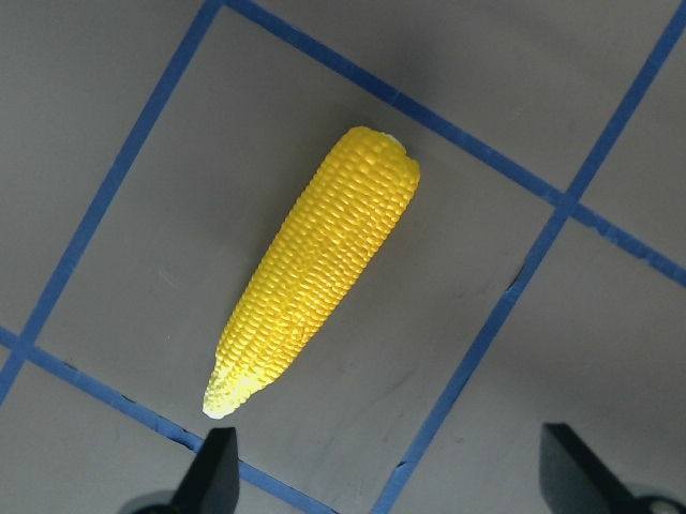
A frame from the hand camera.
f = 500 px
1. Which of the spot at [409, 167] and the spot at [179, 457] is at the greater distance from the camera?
It's the spot at [179, 457].
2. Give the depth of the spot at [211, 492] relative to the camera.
0.12 meters from the camera.
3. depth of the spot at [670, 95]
Roughly 0.29 meters.
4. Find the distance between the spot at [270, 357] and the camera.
Somewhere near 0.26 meters.
